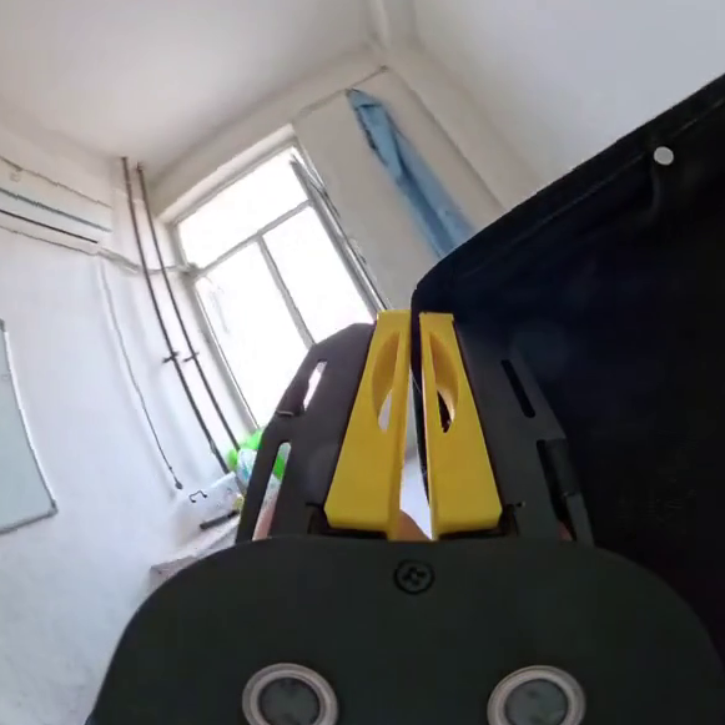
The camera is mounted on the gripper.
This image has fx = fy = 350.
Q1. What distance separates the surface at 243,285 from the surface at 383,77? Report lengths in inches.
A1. About 99 in, straight-line.

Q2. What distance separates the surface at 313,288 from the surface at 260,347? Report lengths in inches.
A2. About 32 in, straight-line.

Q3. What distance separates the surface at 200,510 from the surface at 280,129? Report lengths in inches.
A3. About 135 in, straight-line.

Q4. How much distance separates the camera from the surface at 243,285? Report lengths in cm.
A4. It's roughly 350 cm from the lens.

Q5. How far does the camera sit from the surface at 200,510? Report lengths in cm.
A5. It's roughly 244 cm from the lens.

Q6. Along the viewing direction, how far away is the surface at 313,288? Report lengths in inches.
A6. 131 in or so.

